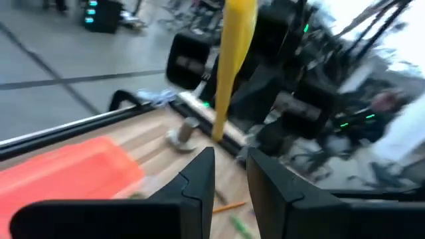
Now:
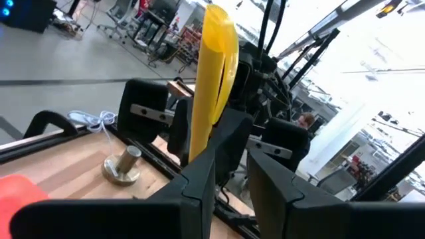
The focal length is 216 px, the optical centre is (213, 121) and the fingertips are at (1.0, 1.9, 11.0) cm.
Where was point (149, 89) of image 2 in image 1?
[193, 43]
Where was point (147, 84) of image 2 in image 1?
[191, 38]
